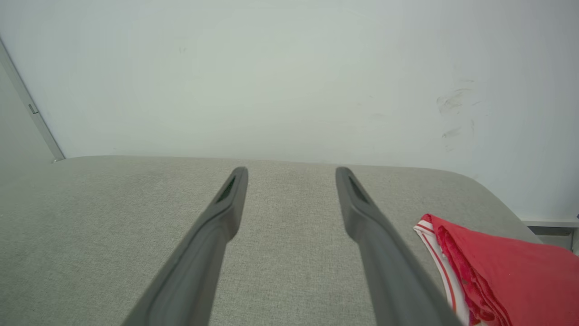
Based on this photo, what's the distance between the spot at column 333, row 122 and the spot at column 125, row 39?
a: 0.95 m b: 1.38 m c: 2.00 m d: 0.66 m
d

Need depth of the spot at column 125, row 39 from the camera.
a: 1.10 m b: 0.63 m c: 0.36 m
b

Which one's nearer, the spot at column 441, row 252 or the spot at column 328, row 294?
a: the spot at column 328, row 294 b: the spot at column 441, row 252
a

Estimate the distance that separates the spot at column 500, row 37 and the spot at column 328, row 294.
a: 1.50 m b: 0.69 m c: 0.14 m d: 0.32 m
b

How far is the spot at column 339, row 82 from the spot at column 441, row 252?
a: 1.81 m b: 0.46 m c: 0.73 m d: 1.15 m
b

